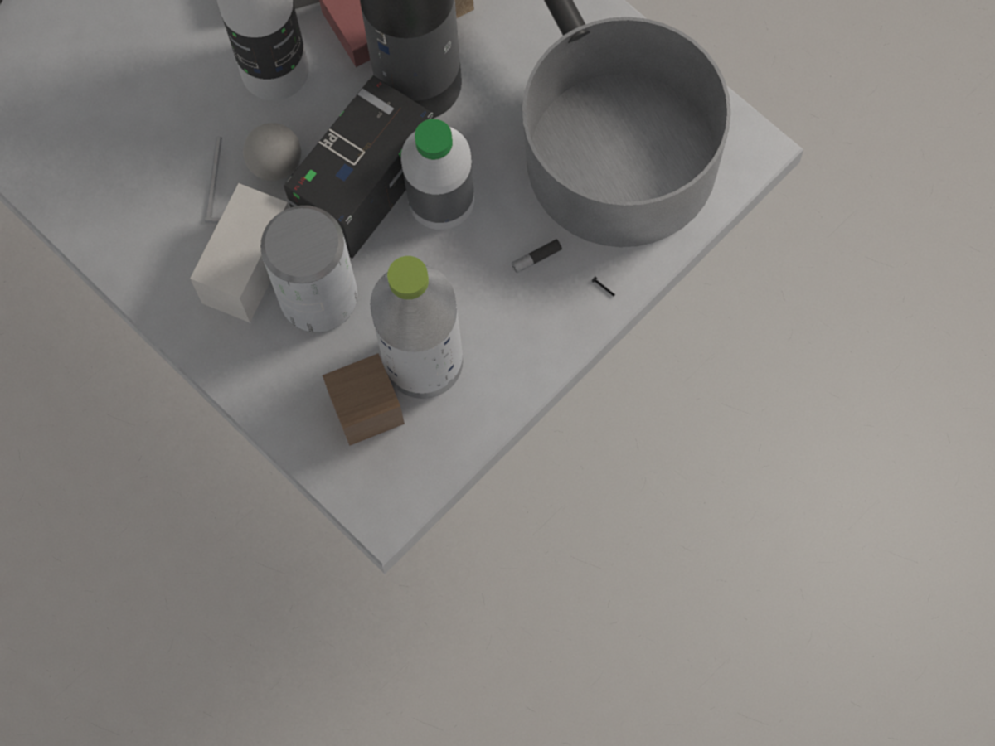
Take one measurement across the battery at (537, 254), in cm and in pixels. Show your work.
Real span ≈ 4.6 cm
Edges: (512, 268), (560, 243)
Apparent span = √((560 - 512)² + (268 - 243)²) = 54 px
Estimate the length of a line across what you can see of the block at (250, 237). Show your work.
Real span ≈ 10.5 cm
Edges: (215, 308), (271, 196)
Apparent span = √((271 - 215)² + (308 - 196)²) = 125 px
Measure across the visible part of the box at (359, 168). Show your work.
Real span ≈ 12.0 cm
Edges: (326, 211), (414, 101)
Apparent span = √((414 - 326)² + (211 - 101)²) = 141 px
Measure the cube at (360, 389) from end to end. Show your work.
Real span ≈ 6.3 cm
Edges: (350, 364), (378, 434)
Apparent span = √((378 - 350)² + (434 - 364)²) = 75 px
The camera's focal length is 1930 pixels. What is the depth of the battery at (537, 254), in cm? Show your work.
Depth = focal length × real span / apparent span = 1930 × 4.6 / 54 = 164.4 cm
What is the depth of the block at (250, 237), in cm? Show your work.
Depth = focal length × real span / apparent span = 1930 × 10.5 / 125 = 162.1 cm
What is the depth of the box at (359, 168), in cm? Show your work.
Depth = focal length × real span / apparent span = 1930 × 12.0 / 141 = 164.3 cm
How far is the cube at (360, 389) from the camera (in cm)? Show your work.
Depth = focal length × real span / apparent span = 1930 × 6.3 / 75 = 162.1 cm
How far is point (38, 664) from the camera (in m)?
2.327
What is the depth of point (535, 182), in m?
1.626
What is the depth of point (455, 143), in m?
1.557
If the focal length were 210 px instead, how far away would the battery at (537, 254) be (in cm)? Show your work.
Depth = focal length × real span / apparent span = 210 × 4.6 / 54 = 17.9 cm
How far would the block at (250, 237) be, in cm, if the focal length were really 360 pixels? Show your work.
Depth = focal length × real span / apparent span = 360 × 10.5 / 125 = 30.2 cm
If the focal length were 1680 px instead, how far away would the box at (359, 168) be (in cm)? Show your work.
Depth = focal length × real span / apparent span = 1680 × 12.0 / 141 = 143.0 cm
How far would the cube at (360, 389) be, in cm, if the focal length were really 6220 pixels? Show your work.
Depth = focal length × real span / apparent span = 6220 × 6.3 / 75 = 522.5 cm
